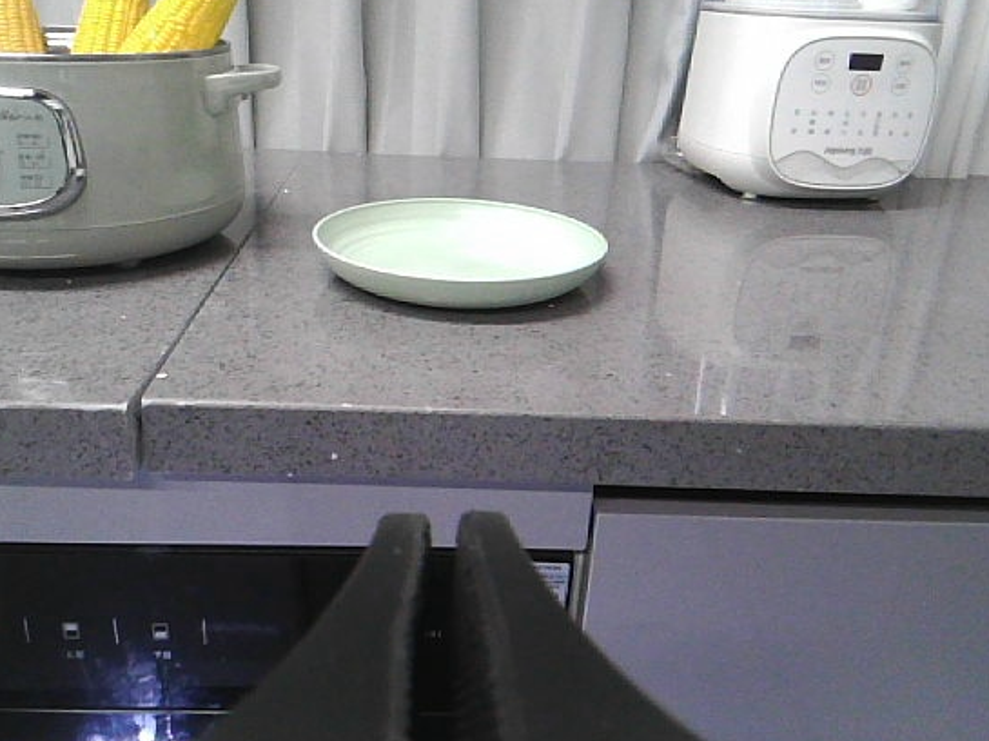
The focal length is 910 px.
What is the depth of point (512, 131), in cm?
102.0
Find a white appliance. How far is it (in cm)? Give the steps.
Position in the image: (812, 88)
Edge pixels: (692, 61), (936, 77)
Apparent span = sqrt((936 - 692)**2 + (77 - 61)**2) = 245 px
Physical span ~ 21.7 cm
Distance = focal length * physical span / apparent span = 910 * 21.7 / 245 = 80.6 cm
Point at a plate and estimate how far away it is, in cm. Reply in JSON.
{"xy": [420, 251], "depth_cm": 64.4}
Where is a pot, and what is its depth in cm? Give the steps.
Position in the image: (37, 160)
Edge pixels: (73, 55), (73, 266)
Apparent span = 266 - 55 = 211 px
Physical span ~ 12.3 cm
Distance = focal length * physical span / apparent span = 910 * 12.3 / 211 = 53.0 cm
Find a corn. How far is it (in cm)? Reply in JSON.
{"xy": [0, 6], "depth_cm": 63.6}
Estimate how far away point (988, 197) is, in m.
0.93
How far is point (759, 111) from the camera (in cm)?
81.0
